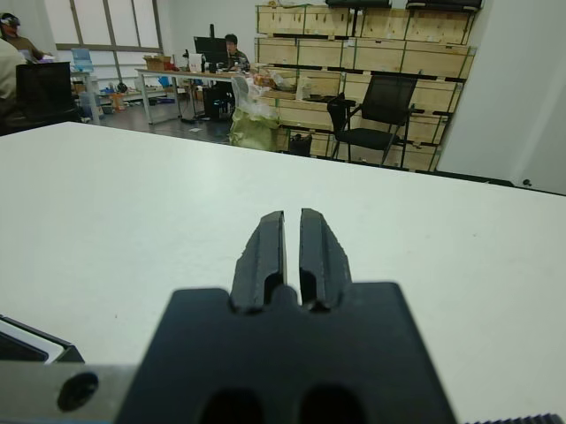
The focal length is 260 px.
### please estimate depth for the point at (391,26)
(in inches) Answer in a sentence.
The z-distance from the camera to the point at (391,26) is 90.9 in.

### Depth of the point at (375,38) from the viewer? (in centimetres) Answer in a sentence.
The point at (375,38) is at a depth of 237.9 cm.

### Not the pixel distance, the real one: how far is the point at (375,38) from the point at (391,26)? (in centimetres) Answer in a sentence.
A straight line from the point at (375,38) to the point at (391,26) would be 15.2 cm long.

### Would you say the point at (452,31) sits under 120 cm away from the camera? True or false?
False

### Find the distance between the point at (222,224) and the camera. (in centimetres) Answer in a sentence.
The depth of the point at (222,224) is 33.8 cm.

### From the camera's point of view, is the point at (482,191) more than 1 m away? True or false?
False

